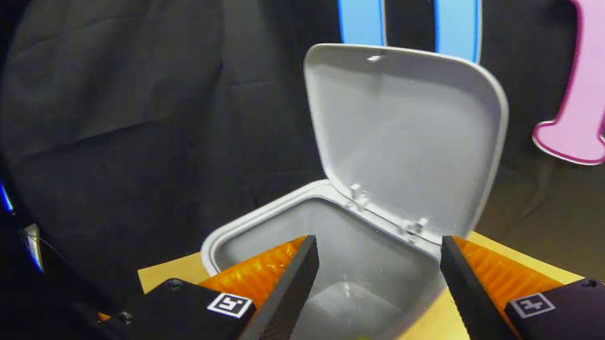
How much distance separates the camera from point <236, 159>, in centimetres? 76.7 centimetres
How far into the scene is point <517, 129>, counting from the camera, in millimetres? 260 millimetres
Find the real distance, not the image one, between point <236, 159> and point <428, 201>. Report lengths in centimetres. 64.7 centimetres
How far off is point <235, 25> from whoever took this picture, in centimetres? 51.1 centimetres
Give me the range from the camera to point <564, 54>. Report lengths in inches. 5.6 inches
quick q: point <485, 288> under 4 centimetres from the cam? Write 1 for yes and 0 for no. 0
